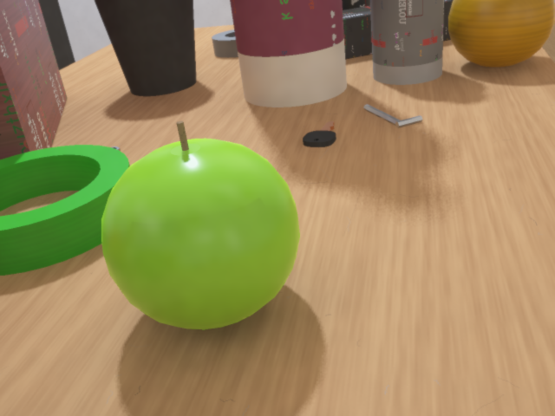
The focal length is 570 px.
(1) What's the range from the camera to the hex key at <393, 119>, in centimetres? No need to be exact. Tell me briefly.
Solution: Depth: 39 cm.
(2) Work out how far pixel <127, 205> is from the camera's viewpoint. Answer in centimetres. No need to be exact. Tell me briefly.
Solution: About 19 cm from the camera.
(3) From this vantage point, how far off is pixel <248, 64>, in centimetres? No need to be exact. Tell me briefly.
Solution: I'd estimate 45 cm.
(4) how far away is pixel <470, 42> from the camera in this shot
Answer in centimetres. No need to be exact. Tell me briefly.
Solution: About 45 cm from the camera.
